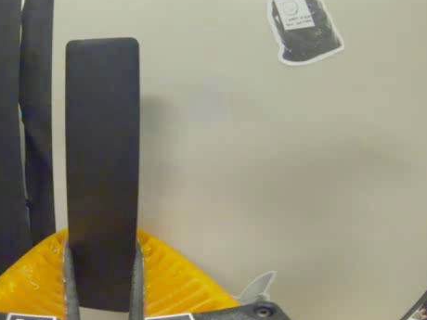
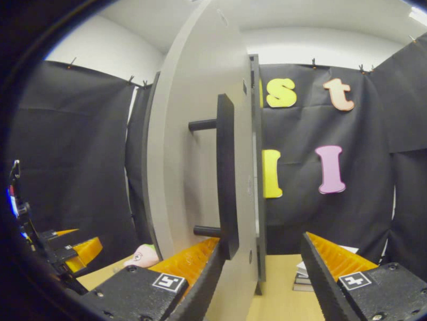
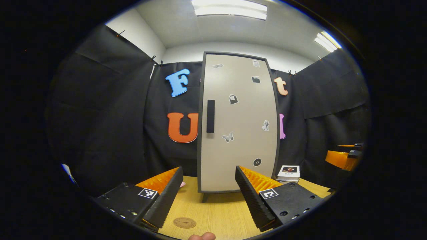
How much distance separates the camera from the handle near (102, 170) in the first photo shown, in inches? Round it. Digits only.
5
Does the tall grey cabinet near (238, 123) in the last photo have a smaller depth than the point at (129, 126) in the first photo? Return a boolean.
false
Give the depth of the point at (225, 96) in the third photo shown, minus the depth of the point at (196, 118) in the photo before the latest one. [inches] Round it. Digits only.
11
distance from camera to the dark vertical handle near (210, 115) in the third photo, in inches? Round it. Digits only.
17
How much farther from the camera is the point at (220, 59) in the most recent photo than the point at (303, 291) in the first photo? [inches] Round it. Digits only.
12
